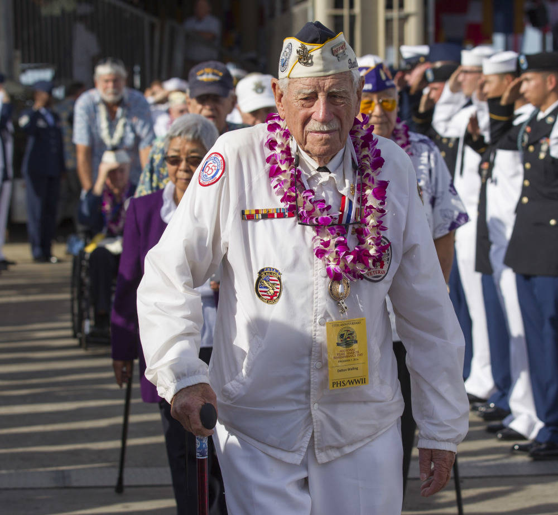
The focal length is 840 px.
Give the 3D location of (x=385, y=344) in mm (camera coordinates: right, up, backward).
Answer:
(352, -286, -2771)

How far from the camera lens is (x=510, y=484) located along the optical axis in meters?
4.90

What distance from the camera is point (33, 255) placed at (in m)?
12.7

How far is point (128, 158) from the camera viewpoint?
7.54 meters

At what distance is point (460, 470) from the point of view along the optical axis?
512cm

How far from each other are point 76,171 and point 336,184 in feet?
40.1

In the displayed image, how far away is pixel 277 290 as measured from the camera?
2561 mm

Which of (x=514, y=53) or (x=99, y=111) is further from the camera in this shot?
(x=99, y=111)

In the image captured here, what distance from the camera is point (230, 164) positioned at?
2648 millimetres

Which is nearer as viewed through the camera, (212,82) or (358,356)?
(358,356)

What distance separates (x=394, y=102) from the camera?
13.5 feet

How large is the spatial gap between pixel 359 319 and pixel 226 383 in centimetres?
47

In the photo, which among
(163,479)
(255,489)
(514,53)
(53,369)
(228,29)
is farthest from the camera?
(228,29)

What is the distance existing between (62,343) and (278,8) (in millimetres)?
13792

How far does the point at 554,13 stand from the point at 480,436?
1762 centimetres

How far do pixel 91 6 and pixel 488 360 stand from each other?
11630mm

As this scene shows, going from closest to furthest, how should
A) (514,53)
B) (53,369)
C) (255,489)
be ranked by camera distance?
(255,489) < (514,53) < (53,369)

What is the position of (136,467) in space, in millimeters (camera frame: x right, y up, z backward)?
(-863, -1276, -5113)

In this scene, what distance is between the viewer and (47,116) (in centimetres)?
1256

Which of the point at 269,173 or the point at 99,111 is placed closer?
the point at 269,173

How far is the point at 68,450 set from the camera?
536 cm

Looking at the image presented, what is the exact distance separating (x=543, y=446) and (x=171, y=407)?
3.58 meters

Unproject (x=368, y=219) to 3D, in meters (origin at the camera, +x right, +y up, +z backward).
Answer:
(0.28, 0.12, -2.67)
